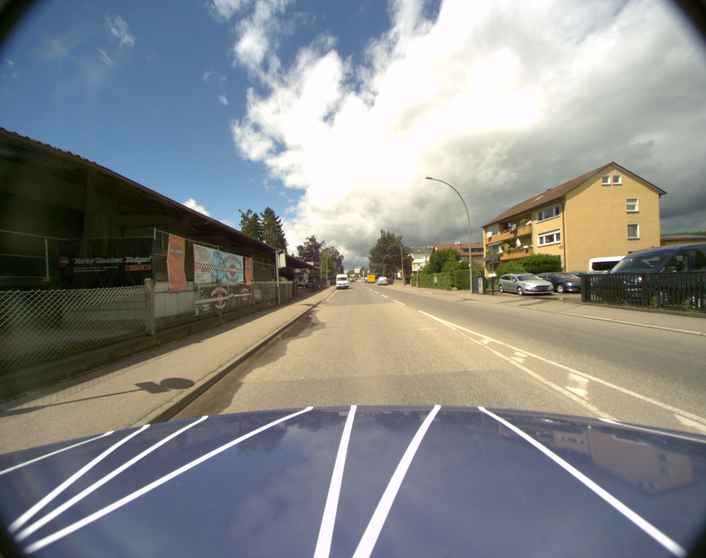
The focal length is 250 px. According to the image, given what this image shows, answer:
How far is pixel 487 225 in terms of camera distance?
38030 mm

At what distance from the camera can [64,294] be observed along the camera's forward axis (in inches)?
268

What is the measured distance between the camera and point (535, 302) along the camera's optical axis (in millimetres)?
13779

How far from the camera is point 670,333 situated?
6.58 metres

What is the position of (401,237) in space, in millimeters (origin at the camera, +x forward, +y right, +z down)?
(56899, 10792, -10182)

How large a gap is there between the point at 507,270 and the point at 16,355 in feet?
119

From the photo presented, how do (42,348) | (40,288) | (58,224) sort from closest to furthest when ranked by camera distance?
(42,348), (40,288), (58,224)

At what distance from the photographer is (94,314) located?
6806mm

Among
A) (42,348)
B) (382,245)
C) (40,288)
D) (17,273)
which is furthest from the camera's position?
(382,245)

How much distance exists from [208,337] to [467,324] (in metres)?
8.17

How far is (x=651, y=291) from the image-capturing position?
8.65m

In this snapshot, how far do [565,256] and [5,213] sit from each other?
36.7 meters

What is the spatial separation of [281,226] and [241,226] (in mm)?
10481

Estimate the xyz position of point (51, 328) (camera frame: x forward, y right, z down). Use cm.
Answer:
(781, -954, 146)

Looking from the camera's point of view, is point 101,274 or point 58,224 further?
point 58,224

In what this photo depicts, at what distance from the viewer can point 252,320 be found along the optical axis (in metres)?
10.2

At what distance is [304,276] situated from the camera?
4430cm

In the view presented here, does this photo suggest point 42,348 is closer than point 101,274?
Yes

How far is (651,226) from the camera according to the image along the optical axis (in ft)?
83.1

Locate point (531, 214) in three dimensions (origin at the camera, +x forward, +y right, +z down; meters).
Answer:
(31.57, 22.53, -8.50)

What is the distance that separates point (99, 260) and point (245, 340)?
440 centimetres

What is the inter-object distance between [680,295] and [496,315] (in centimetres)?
521
